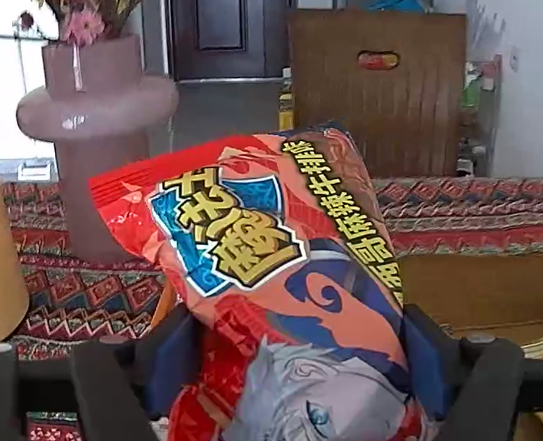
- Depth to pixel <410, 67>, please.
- Around 109.7 centimeters.
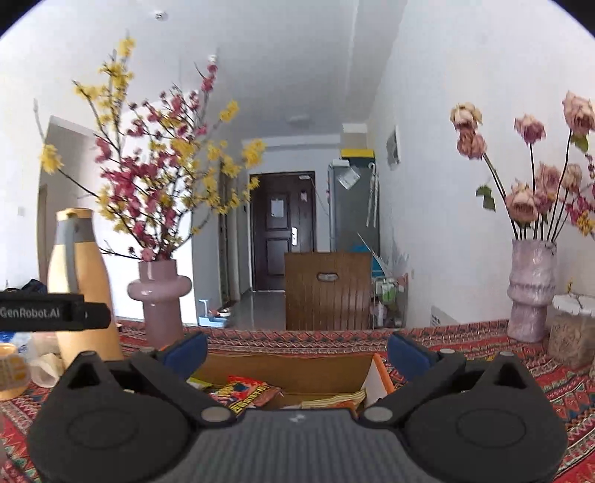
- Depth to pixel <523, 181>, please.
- Around 61.6 centimeters.
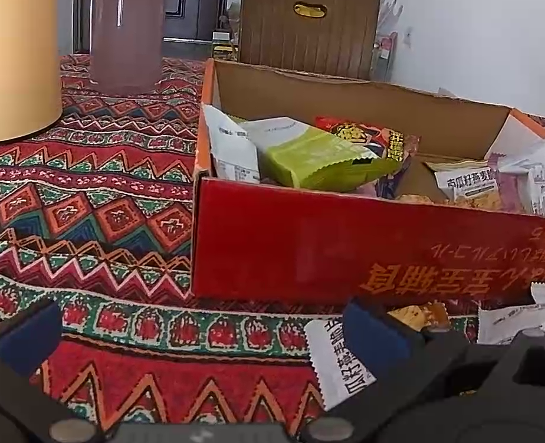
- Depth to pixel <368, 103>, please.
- Around 39.8 centimeters.
